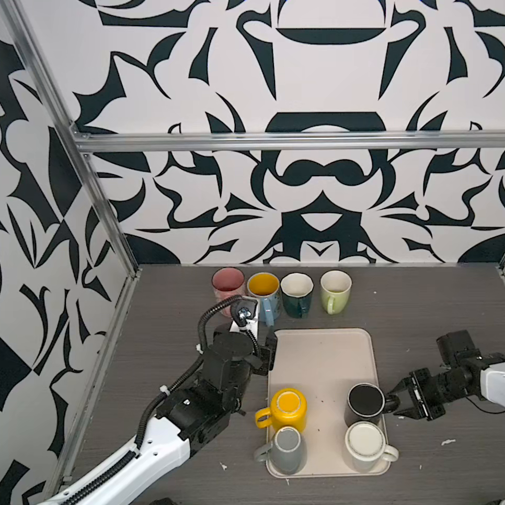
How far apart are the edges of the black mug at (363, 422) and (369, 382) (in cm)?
8.7
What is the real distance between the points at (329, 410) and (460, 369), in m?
0.351
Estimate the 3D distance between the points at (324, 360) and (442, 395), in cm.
33.4
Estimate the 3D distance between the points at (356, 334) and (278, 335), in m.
0.211
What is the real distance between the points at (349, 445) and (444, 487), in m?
0.225
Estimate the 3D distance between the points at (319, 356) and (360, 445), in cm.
27.8
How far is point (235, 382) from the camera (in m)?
0.584
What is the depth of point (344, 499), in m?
0.820
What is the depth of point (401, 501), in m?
0.813
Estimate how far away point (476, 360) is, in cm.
67.7
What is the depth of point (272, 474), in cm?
83.3
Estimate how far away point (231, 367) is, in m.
0.561
